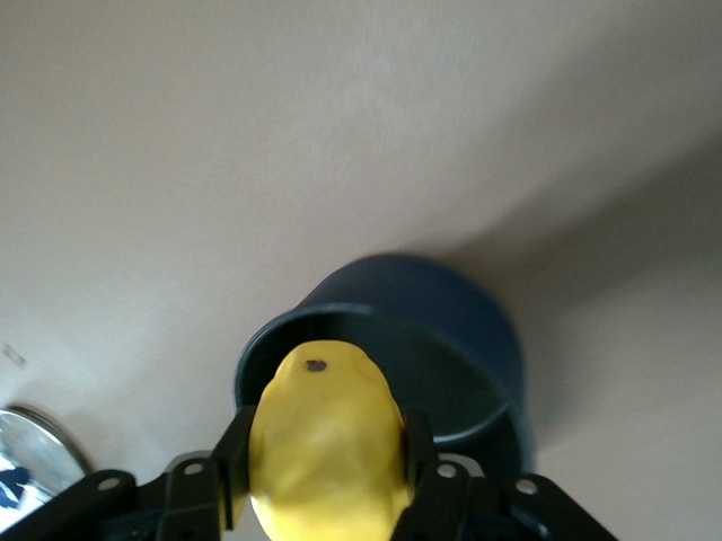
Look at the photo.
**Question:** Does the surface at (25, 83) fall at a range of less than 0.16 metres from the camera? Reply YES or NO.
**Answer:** NO.

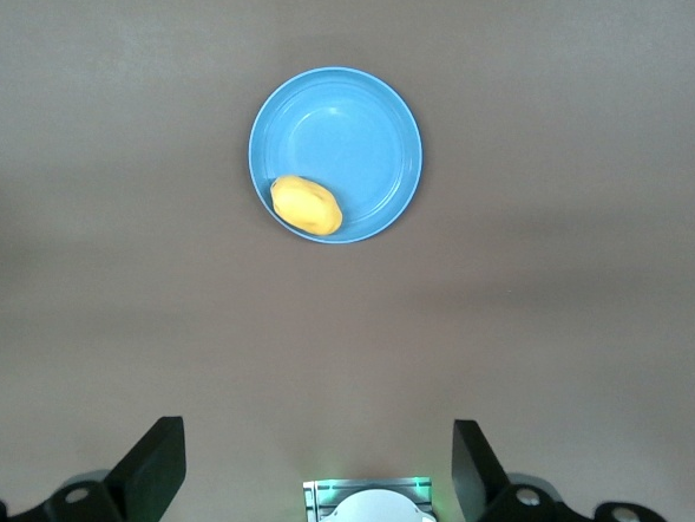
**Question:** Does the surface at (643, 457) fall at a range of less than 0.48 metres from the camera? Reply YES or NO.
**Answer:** NO.

